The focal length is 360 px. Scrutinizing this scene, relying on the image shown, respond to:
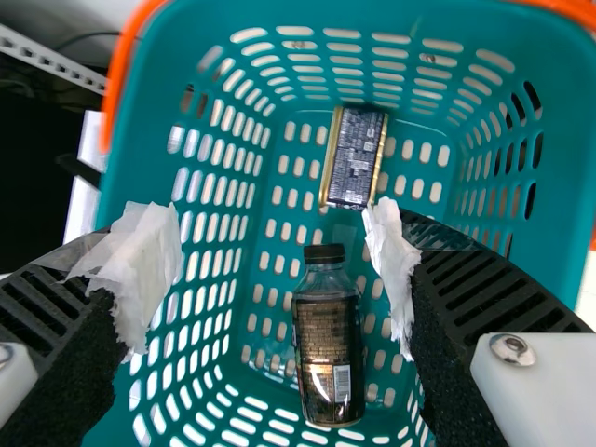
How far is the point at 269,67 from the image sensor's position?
30.7 cm

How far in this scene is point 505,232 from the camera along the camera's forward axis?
0.771ft

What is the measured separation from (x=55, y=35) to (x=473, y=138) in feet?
1.896

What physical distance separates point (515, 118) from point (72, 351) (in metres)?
0.275

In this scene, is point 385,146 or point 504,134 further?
point 385,146

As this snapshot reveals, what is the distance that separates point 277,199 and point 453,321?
0.323 metres

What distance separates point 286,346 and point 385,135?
245 mm

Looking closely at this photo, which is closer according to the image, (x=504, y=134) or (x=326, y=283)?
(x=504, y=134)

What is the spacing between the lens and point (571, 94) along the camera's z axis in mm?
188

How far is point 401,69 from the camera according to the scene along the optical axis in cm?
27.7

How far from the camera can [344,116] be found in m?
0.341

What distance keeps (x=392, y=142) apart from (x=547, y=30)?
0.180 meters

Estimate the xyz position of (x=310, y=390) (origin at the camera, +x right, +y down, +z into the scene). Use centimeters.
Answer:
(1.2, 16.0, 33.5)

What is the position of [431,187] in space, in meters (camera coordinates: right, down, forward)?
(0.131, -0.029, 0.356)

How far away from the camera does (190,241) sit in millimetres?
301

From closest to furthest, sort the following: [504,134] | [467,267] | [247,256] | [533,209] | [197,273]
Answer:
1. [467,267]
2. [533,209]
3. [504,134]
4. [197,273]
5. [247,256]

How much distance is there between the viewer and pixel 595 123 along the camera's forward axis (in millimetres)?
172

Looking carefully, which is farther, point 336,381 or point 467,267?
point 336,381

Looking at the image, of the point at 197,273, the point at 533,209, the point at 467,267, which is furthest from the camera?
the point at 197,273

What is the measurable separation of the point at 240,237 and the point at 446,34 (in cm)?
25.1

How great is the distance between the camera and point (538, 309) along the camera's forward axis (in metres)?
0.078

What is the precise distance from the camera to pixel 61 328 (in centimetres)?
7.9

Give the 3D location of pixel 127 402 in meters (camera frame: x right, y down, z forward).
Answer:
(-0.128, 0.139, 0.270)
